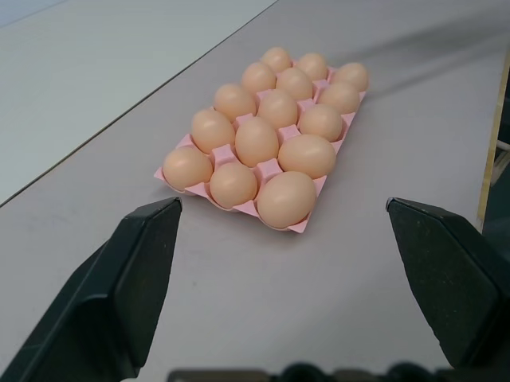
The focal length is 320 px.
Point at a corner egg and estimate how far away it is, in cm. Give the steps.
Position in the image: (308, 154)
Opposite edges: (281, 147), (334, 162)
Apparent size = √((334 - 281)² + (162 - 147)²) = 55 px
Physical size ≈ 4.5 cm
Depth = focal length · physical size / apparent size = 320 · 4.5 / 55 = 26.2 cm
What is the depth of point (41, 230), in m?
0.26
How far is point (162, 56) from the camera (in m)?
0.44
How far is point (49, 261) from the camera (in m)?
0.24
